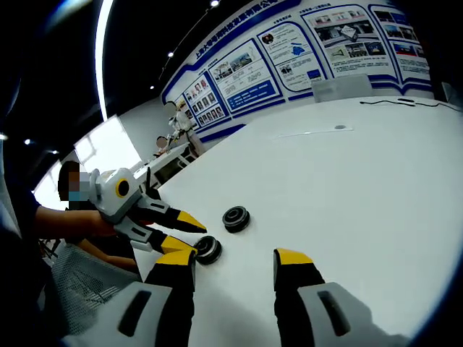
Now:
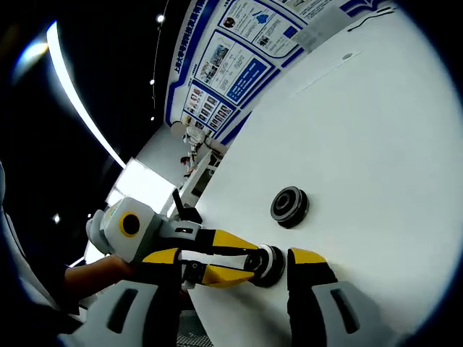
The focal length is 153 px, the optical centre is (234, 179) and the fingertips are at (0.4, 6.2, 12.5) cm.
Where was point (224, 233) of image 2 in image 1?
[187, 215]
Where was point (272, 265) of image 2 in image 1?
[212, 251]
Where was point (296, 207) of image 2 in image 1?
[240, 221]
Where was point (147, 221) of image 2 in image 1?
[133, 190]
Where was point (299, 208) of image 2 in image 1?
[241, 222]
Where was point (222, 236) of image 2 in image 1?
[184, 216]
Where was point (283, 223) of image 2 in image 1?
[228, 227]
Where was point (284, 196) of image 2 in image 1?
[235, 211]
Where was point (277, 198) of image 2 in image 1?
[230, 210]
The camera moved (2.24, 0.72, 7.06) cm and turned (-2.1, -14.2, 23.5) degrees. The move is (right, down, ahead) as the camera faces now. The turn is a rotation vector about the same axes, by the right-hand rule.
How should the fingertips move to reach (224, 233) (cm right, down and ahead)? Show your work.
Match in image 1: (187, 215)
Lens distortion: small
With the camera's turn undone = (187, 215) rotated by (2.1, 14.2, -23.5) degrees = (242, 216)
Parallax in x = 242 - 224 = 18 px
Pixels from centre = 242 - 234 = 8 px
Depth = (focal length * move right - pixels from centre * move ahead) / parallax = (153 * 2.24 - 8 * 7.06) / 18 = (342.72 - 56.48) / 18 = 286.24 / 18 = 15.9 cm
Right of the camera ≈ -1.1 cm
Down from the camera ≈ 6.0 cm
From the fingertips = (right, down, depth) - fingertips = (-1.1, 6.0, 15.9) - (0.4, 6.2, 12.5) = (-1.5, -0.2, 3.4) cm
Would the fingertips close on that exact spot? no
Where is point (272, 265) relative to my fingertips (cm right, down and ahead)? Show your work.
Match in image 1: (212, 251)
Lens distortion: too large to triangulate
Estimated depth ≈ 11.4 cm
Right of the camera ≈ 3.2 cm
Down from the camera ≈ 7.5 cm
From the fingertips = (right, down, depth) - fingertips = (3.2, 7.5, 11.4) - (0.4, 6.2, 12.5) = (2.8, 1.3, -1.1) cm
Would the fingertips close on that exact spot? maybe
